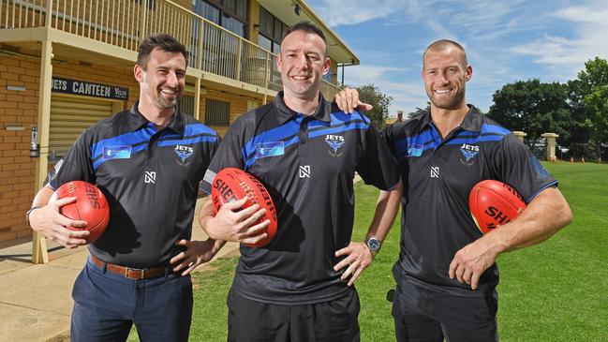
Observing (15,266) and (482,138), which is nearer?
(482,138)

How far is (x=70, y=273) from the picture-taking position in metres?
5.91

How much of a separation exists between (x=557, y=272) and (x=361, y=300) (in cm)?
361

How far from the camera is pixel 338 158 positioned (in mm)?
2475

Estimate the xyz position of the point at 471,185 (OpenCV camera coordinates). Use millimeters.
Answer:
(1025, 86, 2701)

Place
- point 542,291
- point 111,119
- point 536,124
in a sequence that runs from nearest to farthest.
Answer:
point 111,119
point 542,291
point 536,124

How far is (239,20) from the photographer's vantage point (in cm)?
1591

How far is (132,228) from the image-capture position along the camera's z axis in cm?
271

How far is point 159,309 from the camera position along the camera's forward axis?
269cm

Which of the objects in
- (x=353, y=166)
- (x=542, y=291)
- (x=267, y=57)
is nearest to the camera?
(x=353, y=166)

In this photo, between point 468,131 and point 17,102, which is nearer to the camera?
point 468,131

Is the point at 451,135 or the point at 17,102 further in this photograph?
the point at 17,102

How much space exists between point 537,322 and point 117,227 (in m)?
4.56

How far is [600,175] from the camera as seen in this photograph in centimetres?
2425

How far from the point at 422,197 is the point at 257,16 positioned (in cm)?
1579

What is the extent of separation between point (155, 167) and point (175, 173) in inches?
5.3

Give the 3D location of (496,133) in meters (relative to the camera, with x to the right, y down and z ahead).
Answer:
(1.19, -0.23, 2.73)

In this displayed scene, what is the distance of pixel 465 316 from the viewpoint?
2686mm

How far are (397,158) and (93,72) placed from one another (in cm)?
801

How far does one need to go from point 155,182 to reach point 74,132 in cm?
736

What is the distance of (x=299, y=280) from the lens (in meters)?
2.36

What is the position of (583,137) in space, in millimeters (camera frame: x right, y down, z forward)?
(36680, -4431, 58062)

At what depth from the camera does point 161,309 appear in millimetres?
2688
